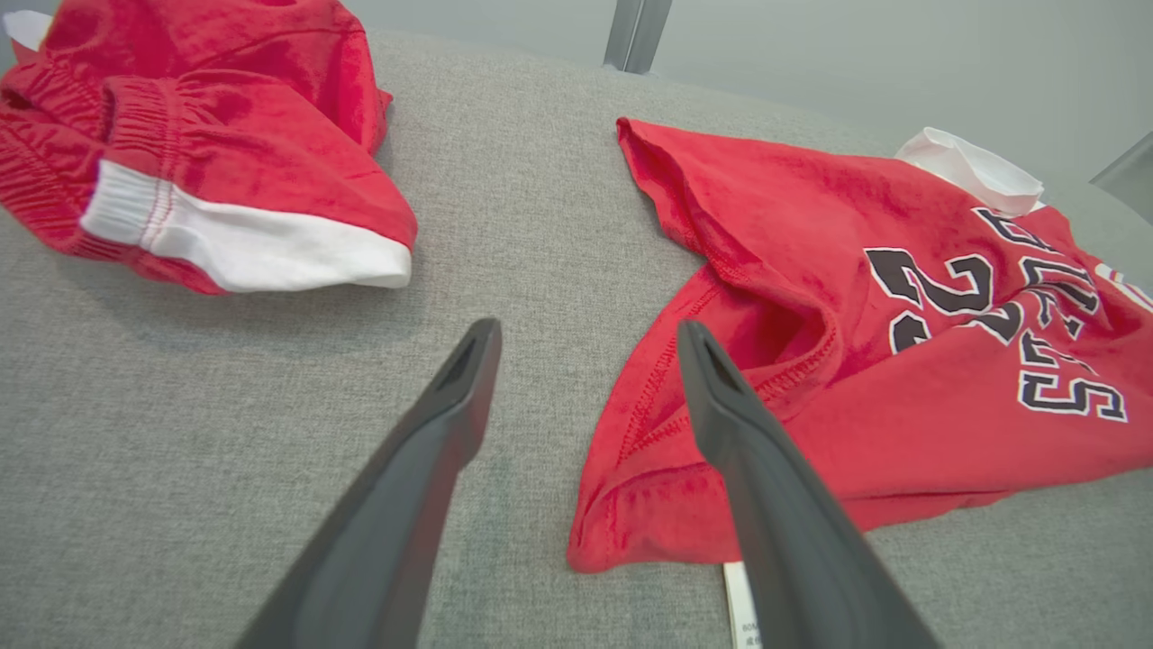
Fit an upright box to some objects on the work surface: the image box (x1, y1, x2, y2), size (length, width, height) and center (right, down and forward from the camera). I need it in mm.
white strip: [80, 160, 411, 292]; [84, 23, 69]; [-102, -17, 150] mm

